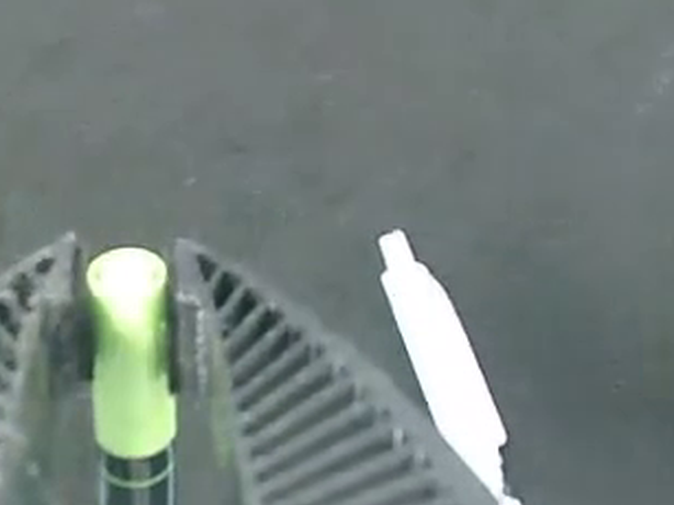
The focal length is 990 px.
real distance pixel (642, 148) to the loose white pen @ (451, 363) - 3.5 inches
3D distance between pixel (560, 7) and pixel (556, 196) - 2.7 inches
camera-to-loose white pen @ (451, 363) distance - 10.5 inches
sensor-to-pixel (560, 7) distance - 12.4 inches
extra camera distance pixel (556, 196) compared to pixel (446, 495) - 7.7 inches
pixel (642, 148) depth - 11.7 inches
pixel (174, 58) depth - 11.8 inches
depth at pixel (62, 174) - 11.1 inches
